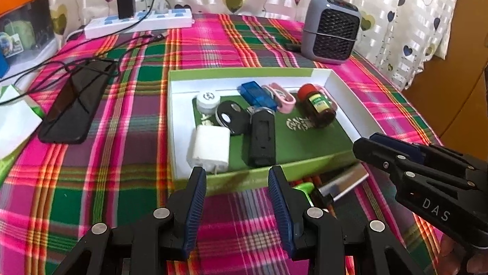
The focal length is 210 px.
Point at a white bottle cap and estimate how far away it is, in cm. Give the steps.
Location: (207, 100)
Edge pixels: (208, 90), (208, 114)
Span in pixels = 114 - 90 = 24 px
Actual span ~ 2.7 cm
Depth = focal length * actual span / span in pixels = 210 * 2.7 / 24 = 23.6 cm
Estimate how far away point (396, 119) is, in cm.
29.6
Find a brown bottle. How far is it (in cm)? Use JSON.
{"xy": [317, 106], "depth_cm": 23.9}
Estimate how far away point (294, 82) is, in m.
0.300
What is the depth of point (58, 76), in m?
0.264
